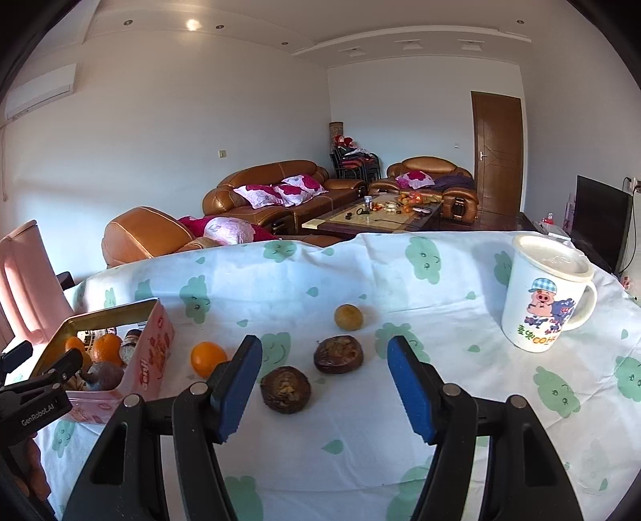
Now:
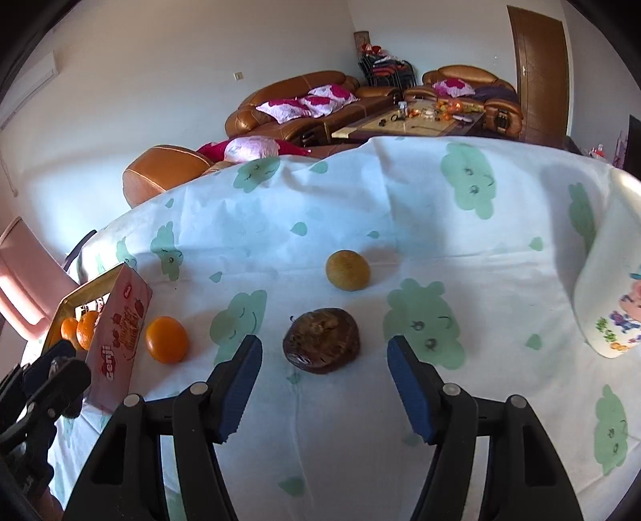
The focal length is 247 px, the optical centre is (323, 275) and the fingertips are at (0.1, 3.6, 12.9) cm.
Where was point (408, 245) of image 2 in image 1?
[385, 303]
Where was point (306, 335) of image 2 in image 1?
[333, 346]
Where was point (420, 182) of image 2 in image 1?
[392, 263]
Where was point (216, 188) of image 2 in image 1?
[248, 255]
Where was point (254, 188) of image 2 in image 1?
[283, 260]
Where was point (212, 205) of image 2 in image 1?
[246, 268]
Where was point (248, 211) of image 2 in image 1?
[277, 275]
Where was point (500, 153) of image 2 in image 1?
[444, 240]
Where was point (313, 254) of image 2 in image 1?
[322, 309]
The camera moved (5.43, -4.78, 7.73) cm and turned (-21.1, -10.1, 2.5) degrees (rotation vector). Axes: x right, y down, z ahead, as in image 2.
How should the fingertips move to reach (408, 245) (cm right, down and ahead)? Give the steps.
In image 1: (385, 303)
Lens distortion: small
With the camera's turn undone = (385, 303) rotated by (21.1, 10.1, -2.5) degrees = (436, 205)
Disparity in y = 205 - 245 = -40 px
Pixels from centre = 205 - 275 = -70 px
Depth = (focal length * move down - pixels from centre * move ahead) / disparity = (247 * (-4.78) - (-70) * 7.73) / (-40) = (-1180.66 - (-541.1)) / (-40) = -639.56 / (-40) = 16.0 cm
Right of the camera ≈ 5.8 cm
Down from the camera ≈ -2.1 cm
Offset = (right, down, depth) - fingertips = (5.8, -2.1, 16.0) - (0.1, 3.6, 12.9) = (5.7, -5.7, 3.1) cm
Is that point where the fingertips would close? no
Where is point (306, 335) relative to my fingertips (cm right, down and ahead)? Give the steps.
In image 1: (333, 346)
Lens distortion: small
With the camera's turn undone = (333, 346) rotated by (21.1, 10.1, -2.5) degrees = (378, 252)
Disparity in y = 252 - 335 = -83 px
Pixels from centre = 252 - 275 = -23 px
Depth = (focal length * move down - pixels from centre * move ahead) / disparity = (247 * (-4.78) - (-23) * 7.73) / (-83) = (-1180.66 - (-177.79)) / (-83) = -1002.87 / (-83) = 12.1 cm
Right of the camera = (x - centre x) * depth / focal length = (306 - 323) * 12.1 / 247 = -0.8 cm
Down from the camera = (y - centre y) * depth / focal length = (335 - 275) * 12.1 / 247 = 2.9 cm
Offset = (right, down, depth) - fingertips = (-0.8, 2.9, 12.1) - (0.1, 3.6, 12.9) = (-0.9, -0.7, -0.8) cm
Is that point where the fingertips would close? yes
